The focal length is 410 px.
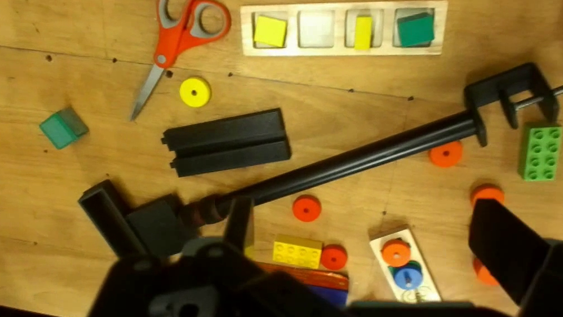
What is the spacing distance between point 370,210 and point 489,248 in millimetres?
386

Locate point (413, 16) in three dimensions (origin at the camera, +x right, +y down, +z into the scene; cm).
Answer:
(13.4, -14.4, 41.2)

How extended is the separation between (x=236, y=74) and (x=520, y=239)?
400 millimetres

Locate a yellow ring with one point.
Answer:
(194, 92)

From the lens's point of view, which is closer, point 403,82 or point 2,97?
point 403,82

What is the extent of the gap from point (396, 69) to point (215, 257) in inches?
15.37

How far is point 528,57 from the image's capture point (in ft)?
1.387

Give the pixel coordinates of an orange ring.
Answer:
(395, 253)

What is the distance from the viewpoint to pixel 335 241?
0.556 meters

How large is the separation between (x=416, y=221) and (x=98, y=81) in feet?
1.452

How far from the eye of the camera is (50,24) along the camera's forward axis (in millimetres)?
500

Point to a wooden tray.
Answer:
(292, 30)

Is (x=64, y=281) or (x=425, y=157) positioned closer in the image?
(x=425, y=157)

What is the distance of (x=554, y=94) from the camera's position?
37.5 centimetres

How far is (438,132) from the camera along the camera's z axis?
0.433 m

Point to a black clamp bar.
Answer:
(353, 164)

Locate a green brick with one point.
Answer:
(542, 153)

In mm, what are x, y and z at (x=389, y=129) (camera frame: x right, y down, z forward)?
(128, -34, 481)

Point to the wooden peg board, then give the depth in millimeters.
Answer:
(426,280), 546 millimeters

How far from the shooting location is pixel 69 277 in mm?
673

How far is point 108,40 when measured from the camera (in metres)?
0.496

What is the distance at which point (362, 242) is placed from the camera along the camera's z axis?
0.550 meters

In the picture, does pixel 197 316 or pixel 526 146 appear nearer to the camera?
pixel 197 316
